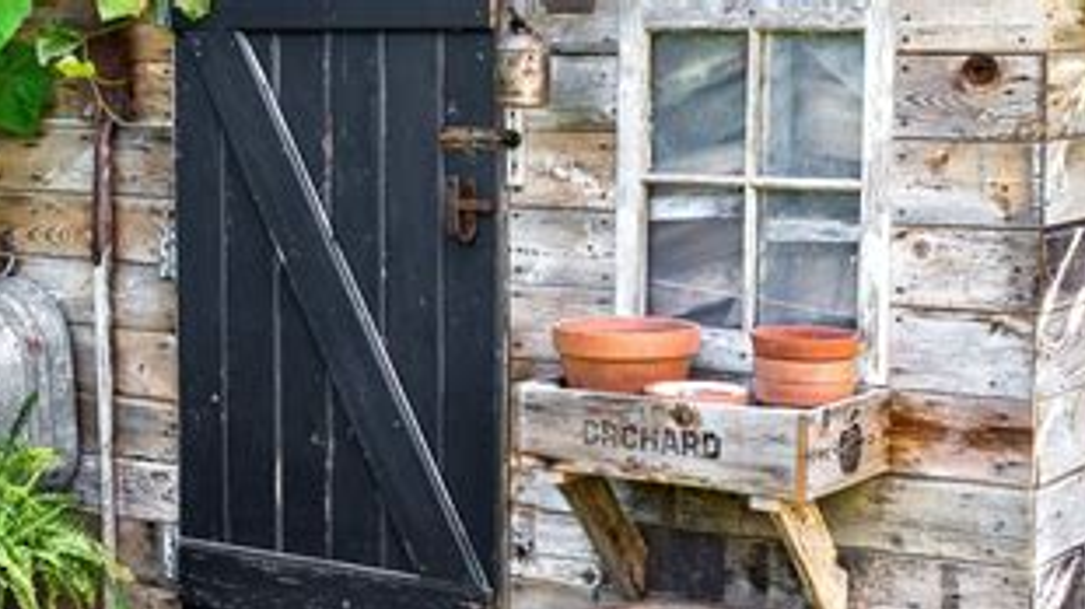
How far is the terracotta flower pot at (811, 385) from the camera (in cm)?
498.4
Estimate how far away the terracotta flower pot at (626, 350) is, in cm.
517.6
